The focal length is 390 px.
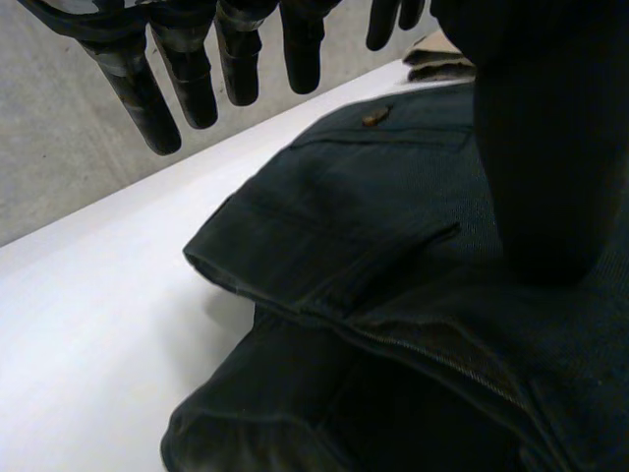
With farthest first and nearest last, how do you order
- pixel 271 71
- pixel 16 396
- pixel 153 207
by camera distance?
pixel 271 71 → pixel 153 207 → pixel 16 396

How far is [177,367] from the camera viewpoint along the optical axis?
20.7 centimetres

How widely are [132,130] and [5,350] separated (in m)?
0.42

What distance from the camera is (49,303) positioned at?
321 millimetres

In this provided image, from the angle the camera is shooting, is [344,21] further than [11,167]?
Yes

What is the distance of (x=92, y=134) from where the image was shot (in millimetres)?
575

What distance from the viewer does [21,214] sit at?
549 millimetres

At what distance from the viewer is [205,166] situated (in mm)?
559

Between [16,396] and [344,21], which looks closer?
[16,396]

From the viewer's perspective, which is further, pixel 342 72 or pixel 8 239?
pixel 342 72

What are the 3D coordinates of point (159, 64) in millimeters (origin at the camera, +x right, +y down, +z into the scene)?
(-244, -275, 601)

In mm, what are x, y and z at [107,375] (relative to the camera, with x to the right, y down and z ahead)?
(-119, 78, 219)

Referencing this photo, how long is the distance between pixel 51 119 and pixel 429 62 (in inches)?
21.30

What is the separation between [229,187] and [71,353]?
234 millimetres

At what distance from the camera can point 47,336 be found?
274mm

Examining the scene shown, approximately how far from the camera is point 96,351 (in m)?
0.24

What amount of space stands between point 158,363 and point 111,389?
0.090 feet

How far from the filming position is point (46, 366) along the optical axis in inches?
9.55

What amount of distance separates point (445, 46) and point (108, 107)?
0.49 m

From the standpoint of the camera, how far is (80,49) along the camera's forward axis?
54.1cm

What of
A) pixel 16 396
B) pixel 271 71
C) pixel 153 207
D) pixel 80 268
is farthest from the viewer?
pixel 271 71

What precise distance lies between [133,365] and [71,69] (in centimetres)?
50.8

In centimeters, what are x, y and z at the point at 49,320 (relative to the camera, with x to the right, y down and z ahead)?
(-20.5, 6.2, 29.5)
